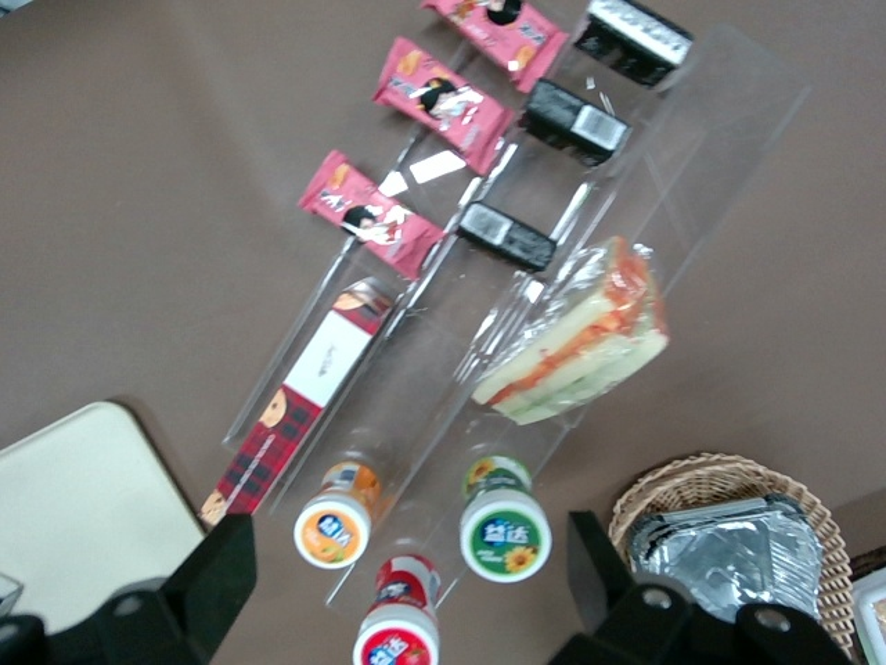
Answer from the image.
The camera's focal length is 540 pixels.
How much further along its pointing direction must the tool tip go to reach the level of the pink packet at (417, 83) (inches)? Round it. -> About 13 in.
